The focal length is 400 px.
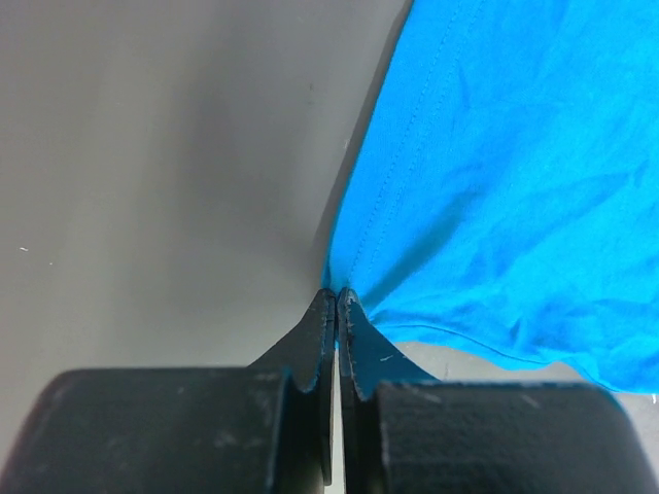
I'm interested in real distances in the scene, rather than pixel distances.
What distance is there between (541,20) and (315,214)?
0.095 m

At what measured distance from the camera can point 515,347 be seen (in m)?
0.164

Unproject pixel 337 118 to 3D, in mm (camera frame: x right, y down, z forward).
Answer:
(1, -41, 129)

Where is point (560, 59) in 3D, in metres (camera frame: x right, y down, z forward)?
(0.075, -0.063, 0.132)

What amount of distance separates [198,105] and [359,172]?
0.181ft

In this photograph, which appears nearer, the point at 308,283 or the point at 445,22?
the point at 445,22

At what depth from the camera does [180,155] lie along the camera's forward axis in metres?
0.126

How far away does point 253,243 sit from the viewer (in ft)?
0.459

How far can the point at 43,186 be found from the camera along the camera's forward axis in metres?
0.124

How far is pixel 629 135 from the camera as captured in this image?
0.145 m

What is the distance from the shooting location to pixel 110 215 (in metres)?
0.130

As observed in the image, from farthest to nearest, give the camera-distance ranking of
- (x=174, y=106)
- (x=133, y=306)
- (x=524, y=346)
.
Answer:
1. (x=524, y=346)
2. (x=133, y=306)
3. (x=174, y=106)

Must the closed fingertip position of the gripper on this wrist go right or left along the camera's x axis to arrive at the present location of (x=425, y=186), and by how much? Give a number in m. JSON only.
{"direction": "right", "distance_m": 0.031}

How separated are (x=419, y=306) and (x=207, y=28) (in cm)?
11.7

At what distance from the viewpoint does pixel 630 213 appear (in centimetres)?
15.7

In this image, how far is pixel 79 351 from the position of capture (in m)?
0.145

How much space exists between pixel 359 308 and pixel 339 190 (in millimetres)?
41

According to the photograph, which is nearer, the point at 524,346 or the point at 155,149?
the point at 155,149

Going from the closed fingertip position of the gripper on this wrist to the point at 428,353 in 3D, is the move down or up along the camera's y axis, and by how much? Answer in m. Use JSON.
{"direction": "down", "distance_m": 0.025}

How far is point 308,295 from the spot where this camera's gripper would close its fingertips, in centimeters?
1.1

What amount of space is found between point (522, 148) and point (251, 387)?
0.138 m

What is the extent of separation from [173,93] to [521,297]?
14.6cm

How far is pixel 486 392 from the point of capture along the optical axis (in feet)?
0.107

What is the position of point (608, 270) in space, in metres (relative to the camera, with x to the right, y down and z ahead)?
(0.113, 0.009, 0.165)

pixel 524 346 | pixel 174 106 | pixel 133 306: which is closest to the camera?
pixel 174 106

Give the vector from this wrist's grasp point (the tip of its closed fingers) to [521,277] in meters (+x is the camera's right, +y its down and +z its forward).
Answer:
(0.073, -0.007, 0.009)

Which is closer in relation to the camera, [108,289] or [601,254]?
[108,289]
